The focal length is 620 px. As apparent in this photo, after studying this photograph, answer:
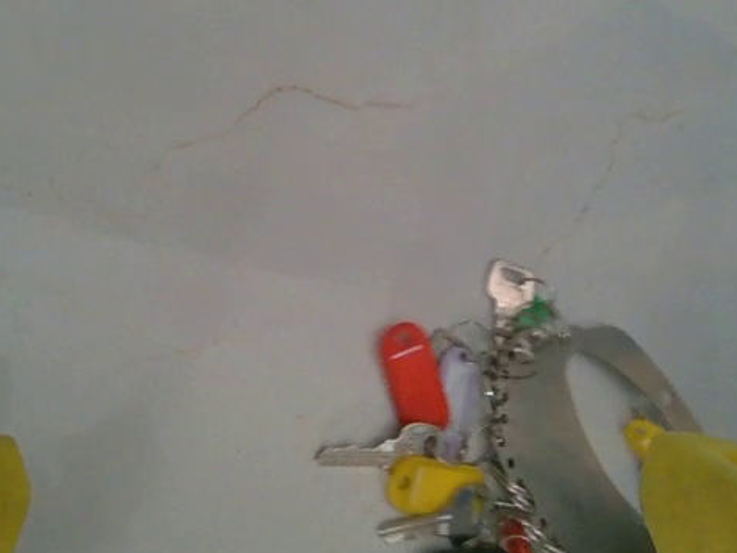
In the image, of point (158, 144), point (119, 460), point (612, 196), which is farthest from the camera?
point (612, 196)

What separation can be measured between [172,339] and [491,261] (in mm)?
156

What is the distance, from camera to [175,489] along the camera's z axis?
0.20 m

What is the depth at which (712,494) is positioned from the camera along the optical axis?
82 mm

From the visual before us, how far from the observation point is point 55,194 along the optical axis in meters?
0.19

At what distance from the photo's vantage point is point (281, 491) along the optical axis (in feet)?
0.72

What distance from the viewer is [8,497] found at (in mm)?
89

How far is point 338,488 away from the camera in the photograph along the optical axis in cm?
23.1

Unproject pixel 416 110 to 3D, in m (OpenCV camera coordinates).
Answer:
(0.022, -0.077, 0.283)

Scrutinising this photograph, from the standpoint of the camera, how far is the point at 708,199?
417 mm

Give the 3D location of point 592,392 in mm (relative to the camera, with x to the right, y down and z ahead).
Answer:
(111, 58, 319)

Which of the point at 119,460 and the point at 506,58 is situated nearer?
the point at 119,460

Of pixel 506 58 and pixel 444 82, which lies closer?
pixel 444 82

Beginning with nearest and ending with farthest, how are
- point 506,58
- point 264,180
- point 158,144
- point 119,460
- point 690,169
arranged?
point 119,460 → point 158,144 → point 264,180 → point 506,58 → point 690,169

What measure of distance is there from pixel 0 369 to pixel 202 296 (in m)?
0.07

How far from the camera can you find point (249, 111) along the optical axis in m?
0.23

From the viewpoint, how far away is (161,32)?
0.22 meters

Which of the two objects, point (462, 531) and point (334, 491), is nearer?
point (334, 491)

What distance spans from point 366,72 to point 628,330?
0.654ft

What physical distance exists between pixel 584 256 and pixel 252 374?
0.652 ft

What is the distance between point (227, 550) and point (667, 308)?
11.15 inches

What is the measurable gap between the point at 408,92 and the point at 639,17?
0.737ft

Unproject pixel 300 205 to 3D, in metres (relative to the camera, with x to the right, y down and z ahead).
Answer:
(-0.027, -0.028, 0.240)
